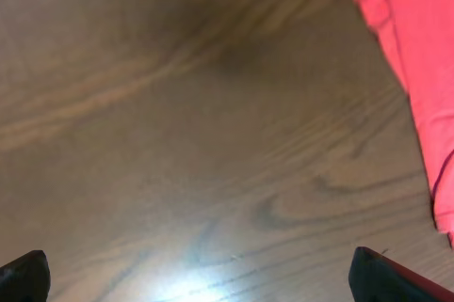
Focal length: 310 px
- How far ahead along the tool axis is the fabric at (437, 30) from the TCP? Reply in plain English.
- Still 30.4 cm.
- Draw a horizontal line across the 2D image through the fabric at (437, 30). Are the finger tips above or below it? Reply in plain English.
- In the 2D image, the finger tips are below the fabric at (437, 30).
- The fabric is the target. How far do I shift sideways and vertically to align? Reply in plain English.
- Needs 27.0 cm to the right and 6.5 cm up to point at the fabric.
